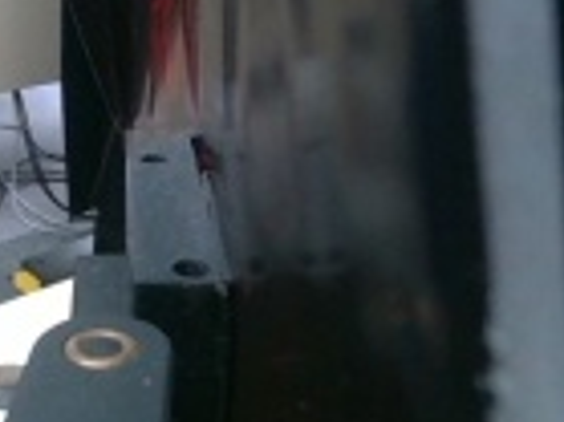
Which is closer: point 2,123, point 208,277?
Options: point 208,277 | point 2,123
point 208,277
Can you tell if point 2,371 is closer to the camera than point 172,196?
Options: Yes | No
No
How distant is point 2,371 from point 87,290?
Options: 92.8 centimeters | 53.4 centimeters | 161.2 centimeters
53.4 centimeters
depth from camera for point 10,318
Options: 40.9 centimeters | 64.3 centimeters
64.3 centimeters
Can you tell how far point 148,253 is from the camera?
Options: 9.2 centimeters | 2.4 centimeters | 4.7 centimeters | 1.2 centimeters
9.2 centimeters
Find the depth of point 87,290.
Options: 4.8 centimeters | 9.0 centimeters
9.0 centimeters
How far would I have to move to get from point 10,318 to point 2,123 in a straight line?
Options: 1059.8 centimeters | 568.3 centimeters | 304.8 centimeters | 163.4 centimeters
163.4 centimeters
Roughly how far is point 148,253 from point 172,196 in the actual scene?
1.5 centimeters
